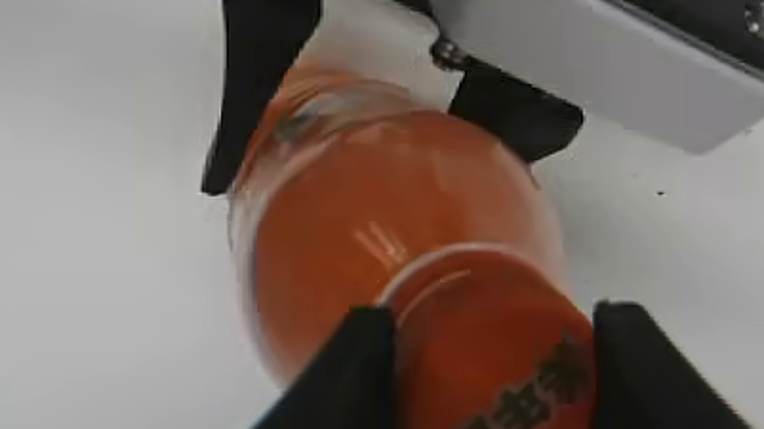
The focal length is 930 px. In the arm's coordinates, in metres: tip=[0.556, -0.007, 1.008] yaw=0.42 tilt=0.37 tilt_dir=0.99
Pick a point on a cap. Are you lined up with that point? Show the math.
Cap: at (502, 403)
Going straight down, the gripper lands at: (496, 384)
Error right in the picture ≈ -0.002 m
Error up in the picture ≈ 0.001 m
Picture right, in the arm's axes = (cos(yaw), sin(yaw)) = (cos(0.42), sin(0.42)) = (0.913, 0.408)
Picture up, in the arm's axes = (-sin(yaw), cos(yaw)) = (-0.408, 0.913)
Move = error right × picture right + error up × picture up = -0.002 × (0.913, 0.408) + 0.001 × (-0.408, 0.913) = (-0.002, 0.000) m
New position = tip + move = (0.556, -0.007) + (-0.002, 0.000) = (0.554, -0.007) m
Length of the move = √((-0.002)² + 0.000²) = 0.002 m
Lined up (within 0.02 m)? 0.002 < 0.02, so yes
